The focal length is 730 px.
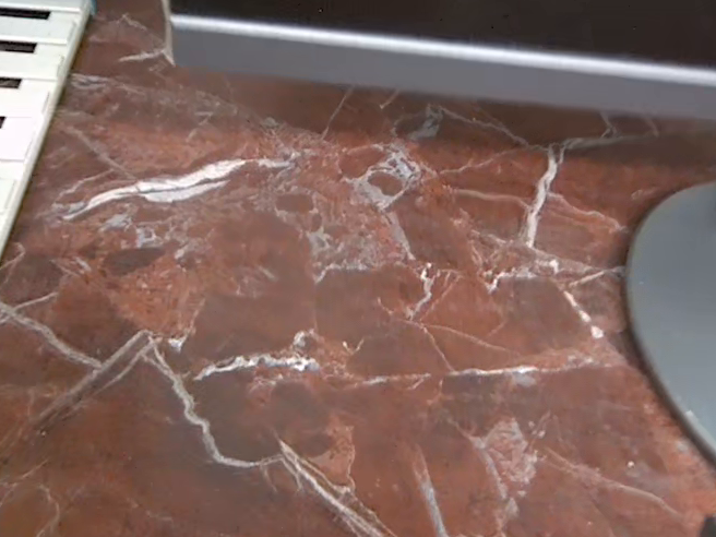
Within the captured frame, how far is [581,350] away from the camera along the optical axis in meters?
0.371

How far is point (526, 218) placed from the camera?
417 millimetres

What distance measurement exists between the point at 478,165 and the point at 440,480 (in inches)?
7.16

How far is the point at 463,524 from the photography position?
31.7 centimetres

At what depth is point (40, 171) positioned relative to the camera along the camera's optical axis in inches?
15.37

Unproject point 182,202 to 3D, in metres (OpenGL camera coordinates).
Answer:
(-0.094, 0.035, -0.390)

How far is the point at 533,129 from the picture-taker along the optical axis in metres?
0.459

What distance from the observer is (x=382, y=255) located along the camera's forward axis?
0.387 metres

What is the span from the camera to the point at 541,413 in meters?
0.349

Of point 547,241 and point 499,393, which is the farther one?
point 547,241

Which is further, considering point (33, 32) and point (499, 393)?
point (33, 32)

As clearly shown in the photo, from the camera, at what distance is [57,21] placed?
0.437 metres

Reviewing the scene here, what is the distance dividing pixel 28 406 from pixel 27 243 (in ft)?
0.273

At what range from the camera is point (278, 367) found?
0.344 metres

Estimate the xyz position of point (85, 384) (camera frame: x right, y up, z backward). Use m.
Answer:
(-0.118, -0.045, -0.327)

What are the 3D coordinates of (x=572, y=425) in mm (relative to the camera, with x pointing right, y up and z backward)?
(96, -63, -349)

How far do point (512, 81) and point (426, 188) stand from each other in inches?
8.64

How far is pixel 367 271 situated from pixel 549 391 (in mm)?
102

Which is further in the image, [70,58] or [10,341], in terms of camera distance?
[70,58]

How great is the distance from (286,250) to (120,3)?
0.229 metres

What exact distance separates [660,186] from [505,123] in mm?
98
